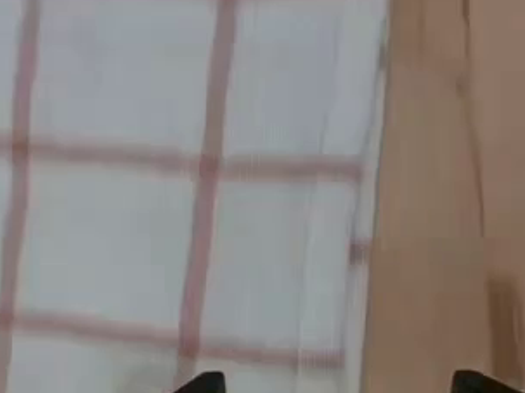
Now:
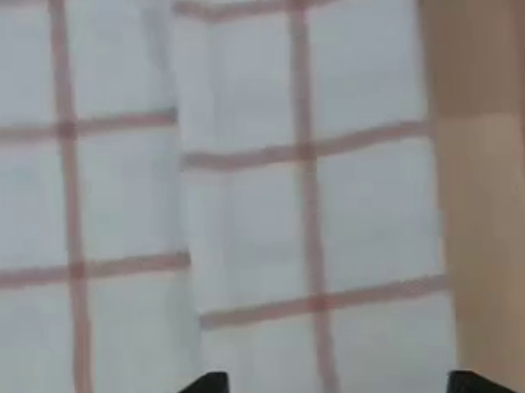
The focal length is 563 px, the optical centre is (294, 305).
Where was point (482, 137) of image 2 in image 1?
out of view
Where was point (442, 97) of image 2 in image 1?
out of view
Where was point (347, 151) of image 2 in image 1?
out of view
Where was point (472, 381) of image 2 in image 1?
on the gripper
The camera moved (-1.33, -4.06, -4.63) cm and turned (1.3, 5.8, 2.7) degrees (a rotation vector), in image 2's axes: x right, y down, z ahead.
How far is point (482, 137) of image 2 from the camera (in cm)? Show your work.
Same point in image 1: out of view, so can't triangulate
Depth ≈ 22.6 cm
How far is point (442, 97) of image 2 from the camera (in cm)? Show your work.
Same point in image 1: out of view, so can't triangulate
Depth ≈ 22.7 cm
